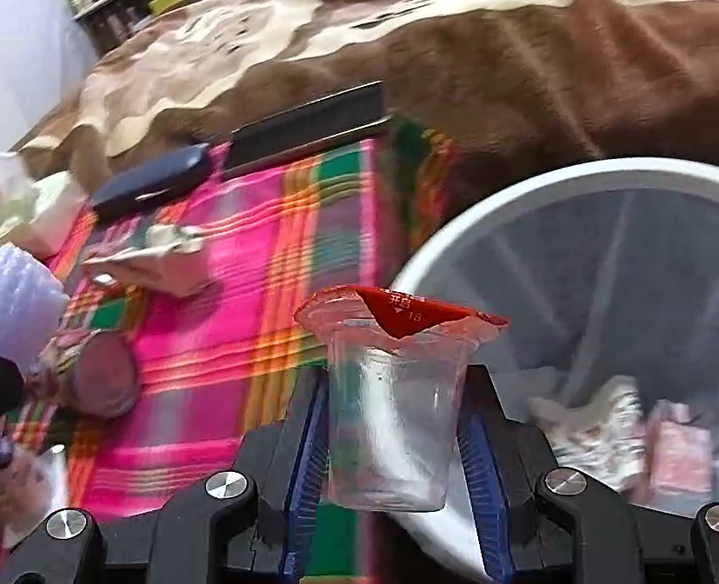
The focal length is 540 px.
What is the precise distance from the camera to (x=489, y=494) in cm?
8.2

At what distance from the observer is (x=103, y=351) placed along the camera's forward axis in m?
0.28

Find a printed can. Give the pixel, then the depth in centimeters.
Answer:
[94, 370], 27.7 centimeters

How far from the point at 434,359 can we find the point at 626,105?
0.56 metres

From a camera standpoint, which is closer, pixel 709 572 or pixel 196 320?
pixel 709 572

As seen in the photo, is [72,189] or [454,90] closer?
[72,189]

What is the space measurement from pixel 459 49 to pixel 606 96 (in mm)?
186

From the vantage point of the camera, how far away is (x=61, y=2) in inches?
78.70

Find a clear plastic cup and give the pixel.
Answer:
(394,422)

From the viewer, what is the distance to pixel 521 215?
30.0 centimetres

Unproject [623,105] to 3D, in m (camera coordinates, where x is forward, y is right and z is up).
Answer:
(0.528, 0.299, 0.208)

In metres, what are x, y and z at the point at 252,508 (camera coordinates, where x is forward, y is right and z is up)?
(0.078, -0.017, -0.034)

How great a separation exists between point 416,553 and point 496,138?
47.0 centimetres

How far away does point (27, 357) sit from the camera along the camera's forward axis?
154mm

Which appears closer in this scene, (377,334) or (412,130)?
(377,334)

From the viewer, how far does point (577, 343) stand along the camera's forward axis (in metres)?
0.36

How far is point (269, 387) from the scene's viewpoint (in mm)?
274

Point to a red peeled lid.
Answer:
(409, 309)

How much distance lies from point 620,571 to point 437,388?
0.05 meters

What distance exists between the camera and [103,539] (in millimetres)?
71
